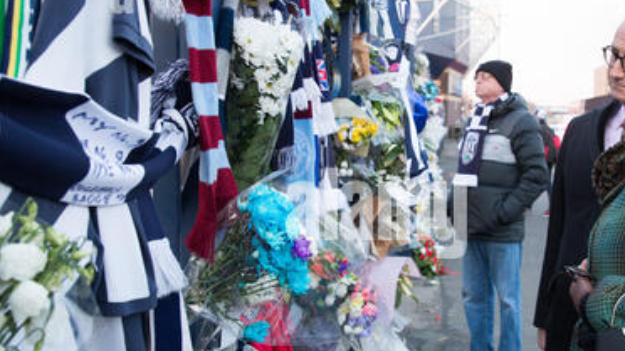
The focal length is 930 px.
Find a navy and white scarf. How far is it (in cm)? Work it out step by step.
Position in the image: (474, 145)
Edges: (461, 183), (488, 103)
Span in the image = sqrt((488 - 461)**2 + (183 - 103)**2) = 84 px
Actual span ~ 40.8 cm
Depth = focal length * actual span / span in the image = 930 * 40.8 / 84 = 451.7 cm
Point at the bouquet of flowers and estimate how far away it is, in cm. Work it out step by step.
Position in the image: (259, 93)
Edges: (244, 185), (269, 22)
Span in the image = sqrt((269 - 244)**2 + (185 - 22)**2) = 165 px
Actual span ~ 40.1 cm
Depth = focal length * actual span / span in the image = 930 * 40.1 / 165 = 226.0 cm
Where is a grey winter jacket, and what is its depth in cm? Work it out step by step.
Position in the image: (508, 175)
Edges: (493, 240), (523, 99)
Span in the image = sqrt((523 - 493)**2 + (240 - 99)**2) = 144 px
Actual span ~ 67.8 cm
Depth = focal length * actual span / span in the image = 930 * 67.8 / 144 = 437.9 cm
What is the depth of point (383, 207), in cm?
347.5
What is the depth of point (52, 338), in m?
1.461
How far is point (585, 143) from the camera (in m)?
2.820
